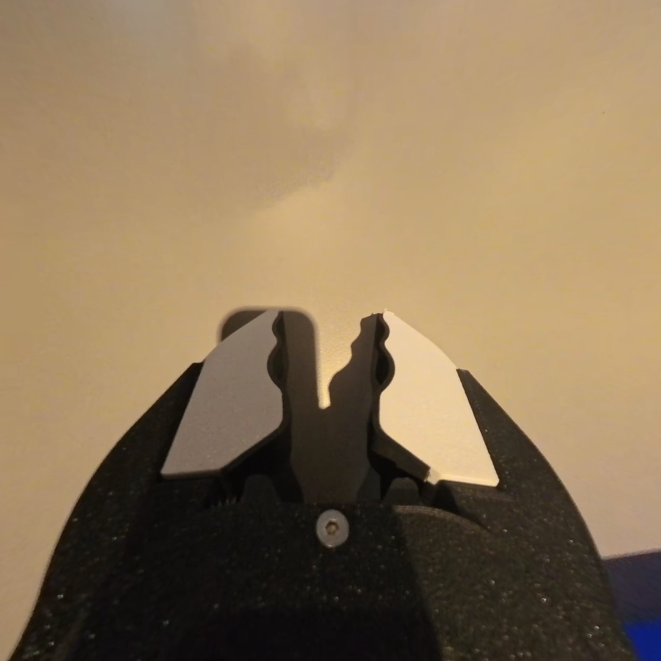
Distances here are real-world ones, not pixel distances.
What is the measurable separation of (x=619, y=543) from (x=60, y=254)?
31.5 centimetres

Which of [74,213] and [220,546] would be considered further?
[74,213]

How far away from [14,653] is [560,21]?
0.374 meters

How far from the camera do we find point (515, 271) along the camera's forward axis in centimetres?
16.2

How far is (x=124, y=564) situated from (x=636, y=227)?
27.4 cm

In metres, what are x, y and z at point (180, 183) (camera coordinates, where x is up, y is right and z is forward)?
(0.083, -0.085, 0.159)

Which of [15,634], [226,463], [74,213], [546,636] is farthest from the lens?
[74,213]

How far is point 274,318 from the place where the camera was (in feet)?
0.375

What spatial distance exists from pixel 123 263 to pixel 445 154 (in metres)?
0.196

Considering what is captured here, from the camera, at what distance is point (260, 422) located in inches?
2.80

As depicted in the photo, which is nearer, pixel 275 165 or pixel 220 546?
pixel 220 546

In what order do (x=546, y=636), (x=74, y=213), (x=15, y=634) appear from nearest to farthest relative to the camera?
(x=546, y=636)
(x=15, y=634)
(x=74, y=213)

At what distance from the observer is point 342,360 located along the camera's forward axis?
146mm

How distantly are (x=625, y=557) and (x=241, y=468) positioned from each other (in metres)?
0.193

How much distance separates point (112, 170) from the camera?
0.158 m

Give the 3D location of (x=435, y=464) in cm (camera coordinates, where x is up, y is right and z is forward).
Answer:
(-3.0, 2.3, 6.2)

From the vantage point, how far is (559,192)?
17.4 centimetres

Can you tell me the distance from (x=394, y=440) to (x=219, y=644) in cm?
4.5

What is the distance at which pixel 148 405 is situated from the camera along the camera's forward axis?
135mm

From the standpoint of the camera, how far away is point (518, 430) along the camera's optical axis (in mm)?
70

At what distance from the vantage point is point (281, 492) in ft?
0.432

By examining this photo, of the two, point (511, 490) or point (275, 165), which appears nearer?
point (511, 490)

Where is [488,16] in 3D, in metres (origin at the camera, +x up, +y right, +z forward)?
(0.220, 0.111, 0.198)
